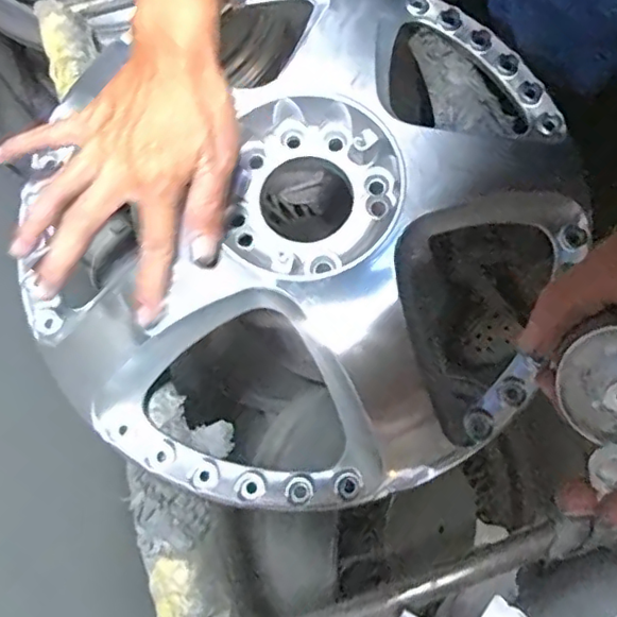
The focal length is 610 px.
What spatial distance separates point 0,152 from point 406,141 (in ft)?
0.94

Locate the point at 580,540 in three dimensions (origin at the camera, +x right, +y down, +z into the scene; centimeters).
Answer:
(18.8, 15.5, 43.1)

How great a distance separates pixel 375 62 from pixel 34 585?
71.9 centimetres

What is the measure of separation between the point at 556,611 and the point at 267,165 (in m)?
0.37

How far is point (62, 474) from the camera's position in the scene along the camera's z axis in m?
0.85

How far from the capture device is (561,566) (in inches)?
16.57

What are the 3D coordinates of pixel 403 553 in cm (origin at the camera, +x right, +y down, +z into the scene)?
(12.3, 30.2, 81.8)

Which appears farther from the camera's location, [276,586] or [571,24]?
[276,586]

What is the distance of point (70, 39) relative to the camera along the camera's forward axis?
21.26 inches

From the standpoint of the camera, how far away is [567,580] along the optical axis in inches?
16.21

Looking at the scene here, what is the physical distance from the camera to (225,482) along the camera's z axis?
1.454 feet

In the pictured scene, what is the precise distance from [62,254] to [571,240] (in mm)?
364

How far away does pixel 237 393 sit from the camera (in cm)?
94.9

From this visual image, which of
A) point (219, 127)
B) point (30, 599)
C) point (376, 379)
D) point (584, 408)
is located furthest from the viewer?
point (30, 599)

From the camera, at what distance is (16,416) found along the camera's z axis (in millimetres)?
823

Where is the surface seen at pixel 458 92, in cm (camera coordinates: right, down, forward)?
(13.2, -19.0, 50.5)

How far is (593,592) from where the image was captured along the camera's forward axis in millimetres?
400

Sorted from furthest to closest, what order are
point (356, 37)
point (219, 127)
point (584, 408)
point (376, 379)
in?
point (376, 379)
point (356, 37)
point (219, 127)
point (584, 408)

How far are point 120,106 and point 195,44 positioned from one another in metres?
0.07

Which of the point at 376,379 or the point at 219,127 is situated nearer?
the point at 219,127

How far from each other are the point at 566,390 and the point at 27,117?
1.32 metres

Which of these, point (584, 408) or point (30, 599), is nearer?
point (584, 408)

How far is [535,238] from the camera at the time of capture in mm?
478
